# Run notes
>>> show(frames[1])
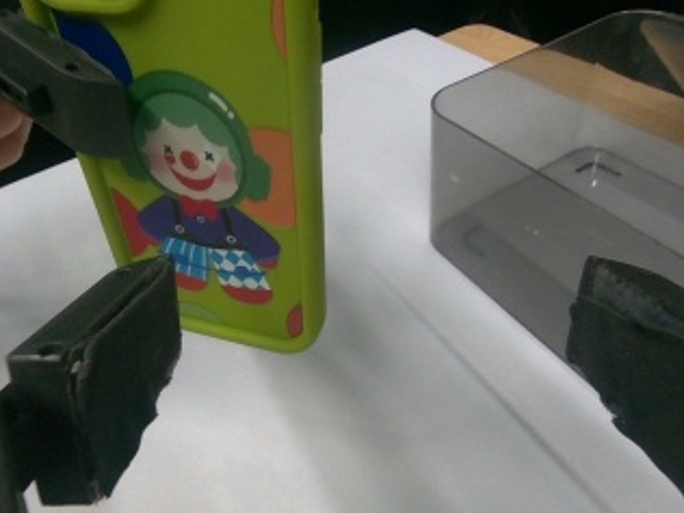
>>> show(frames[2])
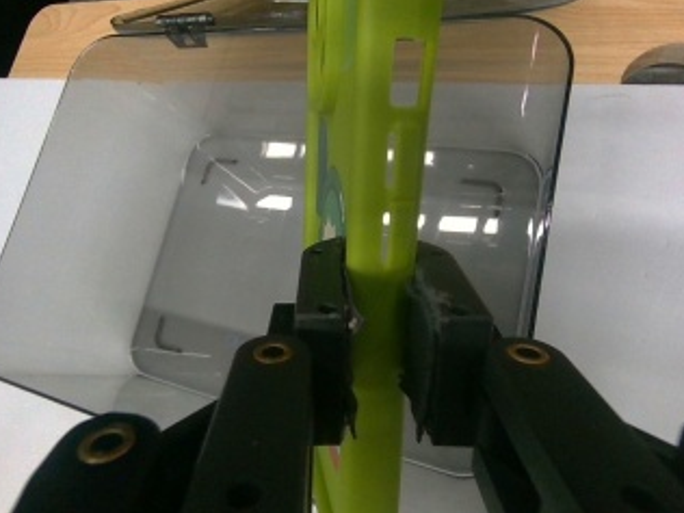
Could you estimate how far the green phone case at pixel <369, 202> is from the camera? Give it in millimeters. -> Its depth is about 85 mm.
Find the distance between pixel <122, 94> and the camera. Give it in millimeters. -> Somewhere near 257 mm.
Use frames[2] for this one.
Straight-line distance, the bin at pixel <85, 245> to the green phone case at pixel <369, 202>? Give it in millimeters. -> Somewhere around 222 mm.
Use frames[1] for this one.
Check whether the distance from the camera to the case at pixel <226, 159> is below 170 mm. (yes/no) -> Yes
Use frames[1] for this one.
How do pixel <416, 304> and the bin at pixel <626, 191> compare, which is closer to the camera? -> Pixel <416, 304>, I think.
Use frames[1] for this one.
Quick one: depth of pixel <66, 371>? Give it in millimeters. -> The depth is 59 mm.
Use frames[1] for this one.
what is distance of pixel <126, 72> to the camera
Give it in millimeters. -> That's 119 mm.
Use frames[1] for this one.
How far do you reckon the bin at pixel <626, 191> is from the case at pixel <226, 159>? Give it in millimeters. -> Straight line: 300 mm.
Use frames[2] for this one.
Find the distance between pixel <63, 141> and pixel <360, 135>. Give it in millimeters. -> ~210 mm
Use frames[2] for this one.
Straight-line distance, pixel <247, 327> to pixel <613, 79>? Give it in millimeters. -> About 246 mm, straight-line.
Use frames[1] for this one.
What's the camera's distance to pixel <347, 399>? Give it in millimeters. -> Pixel <347, 399> sits about 245 mm away.
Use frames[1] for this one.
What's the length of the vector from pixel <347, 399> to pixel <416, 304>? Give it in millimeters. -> Best guess: 71 mm.
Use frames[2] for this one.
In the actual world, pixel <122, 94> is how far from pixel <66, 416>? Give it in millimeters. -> Roughly 208 mm in a straight line.
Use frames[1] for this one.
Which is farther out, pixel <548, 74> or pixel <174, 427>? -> Pixel <548, 74> is further away.
